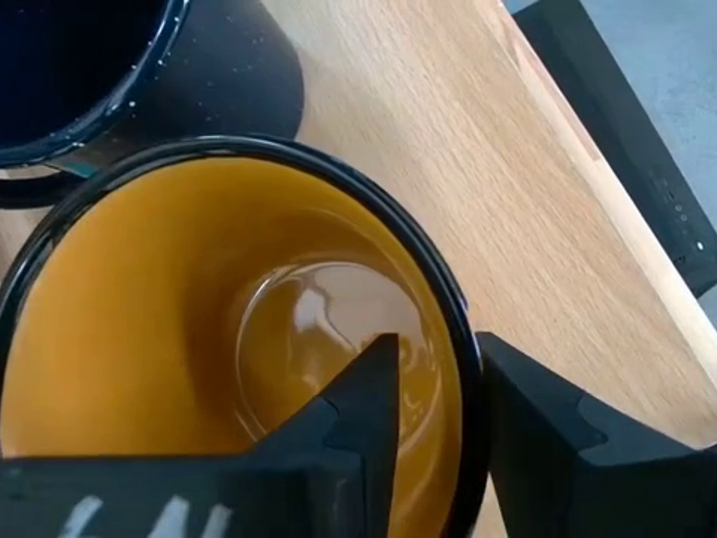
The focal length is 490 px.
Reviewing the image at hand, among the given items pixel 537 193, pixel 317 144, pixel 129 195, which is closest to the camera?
pixel 129 195

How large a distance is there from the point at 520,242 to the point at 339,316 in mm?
76

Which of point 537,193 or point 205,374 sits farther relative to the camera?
point 537,193

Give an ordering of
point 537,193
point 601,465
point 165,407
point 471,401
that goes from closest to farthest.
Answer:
point 601,465, point 471,401, point 165,407, point 537,193

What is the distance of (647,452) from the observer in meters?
0.06

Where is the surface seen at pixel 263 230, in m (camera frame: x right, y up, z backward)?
(-0.025, 0.010, -0.130)

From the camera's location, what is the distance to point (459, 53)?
0.622 feet

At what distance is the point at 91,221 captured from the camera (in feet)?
0.36

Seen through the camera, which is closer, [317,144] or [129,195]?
[129,195]

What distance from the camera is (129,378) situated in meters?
0.13

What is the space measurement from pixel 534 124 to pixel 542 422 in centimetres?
14.4

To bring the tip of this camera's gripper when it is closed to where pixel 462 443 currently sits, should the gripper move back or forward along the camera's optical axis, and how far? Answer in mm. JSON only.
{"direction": "back", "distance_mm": 21}

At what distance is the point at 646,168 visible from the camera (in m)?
0.56

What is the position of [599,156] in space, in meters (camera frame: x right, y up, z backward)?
(0.092, 0.043, -0.179)

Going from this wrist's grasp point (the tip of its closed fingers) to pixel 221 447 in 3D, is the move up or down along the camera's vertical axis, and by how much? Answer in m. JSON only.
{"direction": "down", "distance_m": 0.032}

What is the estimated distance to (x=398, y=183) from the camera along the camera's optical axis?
0.629 feet

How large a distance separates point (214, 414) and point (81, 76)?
4.99 inches

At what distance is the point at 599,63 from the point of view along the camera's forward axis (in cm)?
57.0

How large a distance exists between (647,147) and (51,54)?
608 millimetres

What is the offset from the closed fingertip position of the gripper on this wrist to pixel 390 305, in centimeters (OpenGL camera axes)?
(-0.9, 0.8, -4.2)

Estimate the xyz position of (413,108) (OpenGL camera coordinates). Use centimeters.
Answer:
(2.2, 6.4, -19.3)

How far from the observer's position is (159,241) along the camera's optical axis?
122mm

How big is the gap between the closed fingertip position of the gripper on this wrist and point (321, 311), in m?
0.05

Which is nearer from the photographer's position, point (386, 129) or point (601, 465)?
point (601, 465)

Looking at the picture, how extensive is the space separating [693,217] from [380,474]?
0.67 m

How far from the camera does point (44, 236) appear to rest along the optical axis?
0.11m

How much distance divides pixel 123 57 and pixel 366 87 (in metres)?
0.09
